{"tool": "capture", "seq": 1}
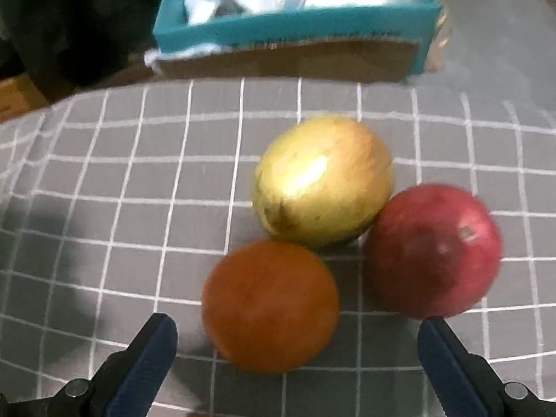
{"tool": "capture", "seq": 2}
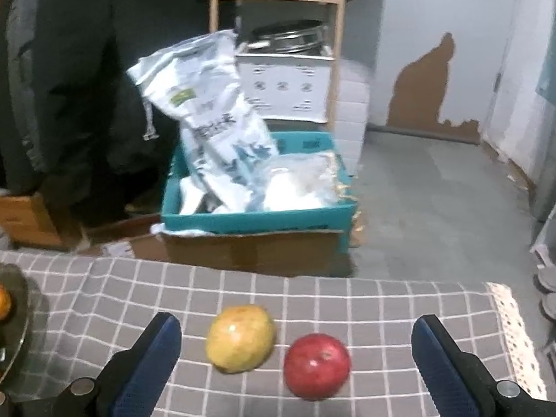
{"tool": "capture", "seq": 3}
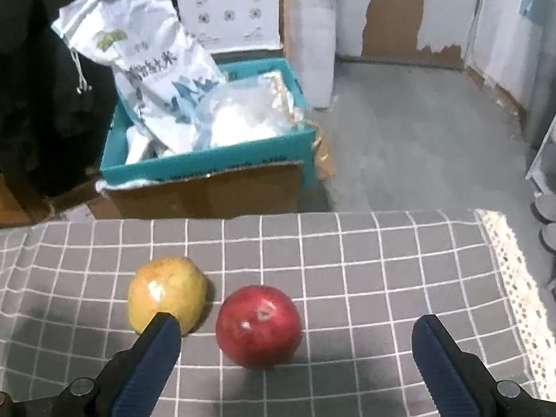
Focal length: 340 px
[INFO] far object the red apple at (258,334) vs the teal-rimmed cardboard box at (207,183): The teal-rimmed cardboard box.
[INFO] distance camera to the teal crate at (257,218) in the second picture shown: 579 millimeters.
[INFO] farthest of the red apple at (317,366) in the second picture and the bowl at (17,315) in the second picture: The bowl.
